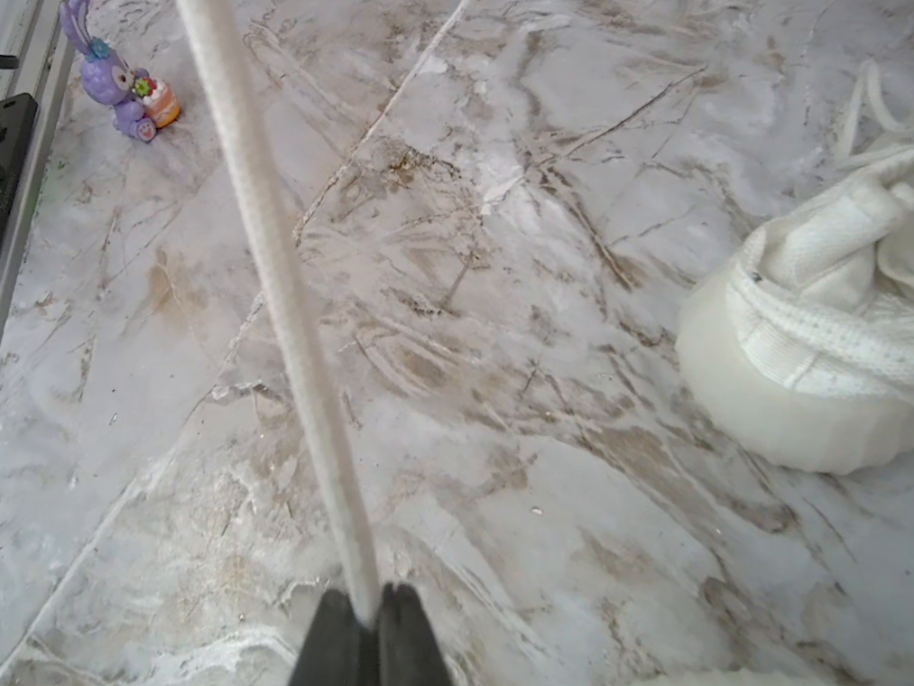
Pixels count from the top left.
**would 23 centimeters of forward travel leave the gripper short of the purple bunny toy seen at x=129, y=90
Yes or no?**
Yes.

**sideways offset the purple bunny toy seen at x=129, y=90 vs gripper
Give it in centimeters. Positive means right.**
-16.2

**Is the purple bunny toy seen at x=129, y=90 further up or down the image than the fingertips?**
Up.

